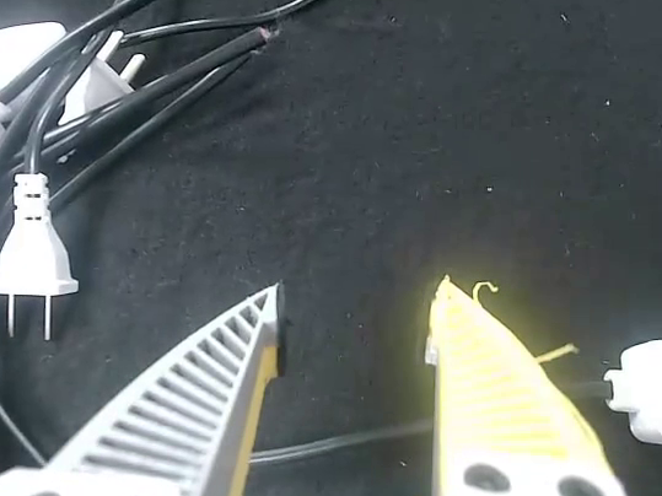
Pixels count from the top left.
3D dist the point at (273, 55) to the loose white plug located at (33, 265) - 12.4 cm
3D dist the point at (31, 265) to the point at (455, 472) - 15.3 cm
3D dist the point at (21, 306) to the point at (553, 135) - 20.1 cm
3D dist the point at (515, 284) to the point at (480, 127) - 6.5 cm
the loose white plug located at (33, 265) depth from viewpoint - 17.9 cm
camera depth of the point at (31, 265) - 17.8 cm
